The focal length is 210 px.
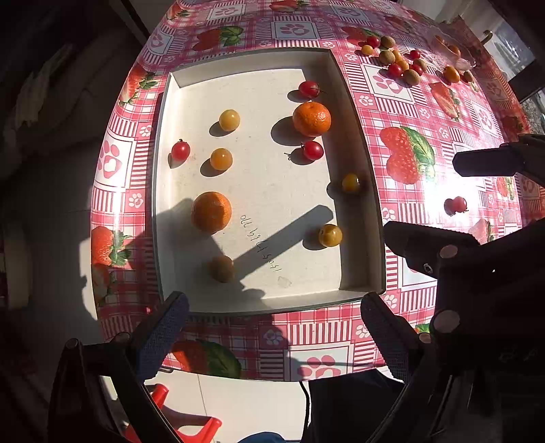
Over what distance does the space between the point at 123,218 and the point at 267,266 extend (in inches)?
7.02

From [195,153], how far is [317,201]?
144 mm

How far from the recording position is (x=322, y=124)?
0.18m

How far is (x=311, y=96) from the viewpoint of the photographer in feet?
0.67

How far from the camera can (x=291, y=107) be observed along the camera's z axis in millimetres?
213

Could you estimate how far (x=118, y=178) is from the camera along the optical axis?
0.20 metres

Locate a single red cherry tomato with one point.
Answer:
(458,204)

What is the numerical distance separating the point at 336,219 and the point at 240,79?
215 mm

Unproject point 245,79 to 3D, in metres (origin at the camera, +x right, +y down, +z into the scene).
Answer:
(-0.037, -0.199, 0.219)

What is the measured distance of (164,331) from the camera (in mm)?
77

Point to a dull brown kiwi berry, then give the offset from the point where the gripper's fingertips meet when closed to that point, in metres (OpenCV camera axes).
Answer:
(222, 268), offset (-0.046, -0.002, 0.053)

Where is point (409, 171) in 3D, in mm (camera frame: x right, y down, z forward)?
(161, -73, 205)

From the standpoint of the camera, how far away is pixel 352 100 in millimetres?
177

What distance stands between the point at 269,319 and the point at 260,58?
310 millimetres

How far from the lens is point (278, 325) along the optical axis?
20.2 centimetres

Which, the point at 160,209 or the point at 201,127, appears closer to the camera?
the point at 160,209

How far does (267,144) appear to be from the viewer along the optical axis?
0.691ft
